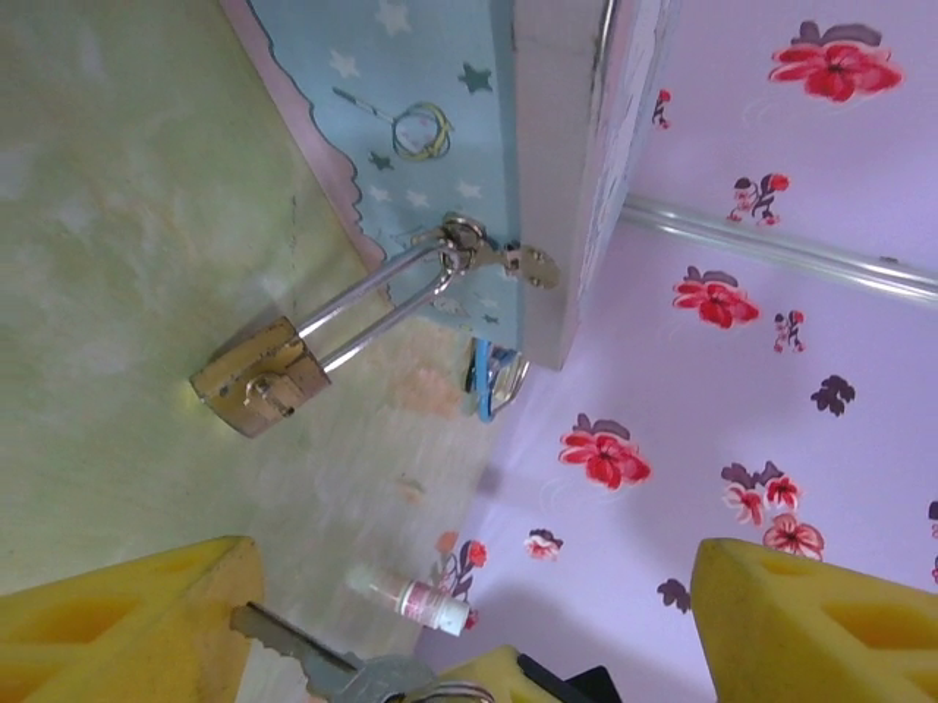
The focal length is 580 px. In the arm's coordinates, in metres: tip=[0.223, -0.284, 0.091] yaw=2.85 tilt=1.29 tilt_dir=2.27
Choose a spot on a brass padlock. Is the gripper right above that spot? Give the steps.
Brass padlock: pixel (261, 380)
Going straight down, the gripper lands at: (96, 388)
Error right in the picture ≈ 0.020 m
Error up in the picture ≈ -0.021 m
Picture right, in the arm's axes = (cos(yaw), sin(yaw)) = (cos(2.85), sin(2.85)) = (-0.958, 0.287)
Picture up, in the arm's axes = (-sin(yaw), cos(yaw)) = (-0.287, -0.958)
Move = error right * picture right + error up * picture up = 0.020 * (-0.958, 0.287) + (-0.021) * (-0.287, -0.958) = (-0.013, 0.026) m
New position = tip + move = (0.223, -0.284) + (-0.013, 0.026) = (0.210, -0.258) m
Length of the move = sqrt((-0.013)^2 + 0.026^2) = 0.029 m
Lined up (within 0.02 m)? 0.029 >= 0.02, so no
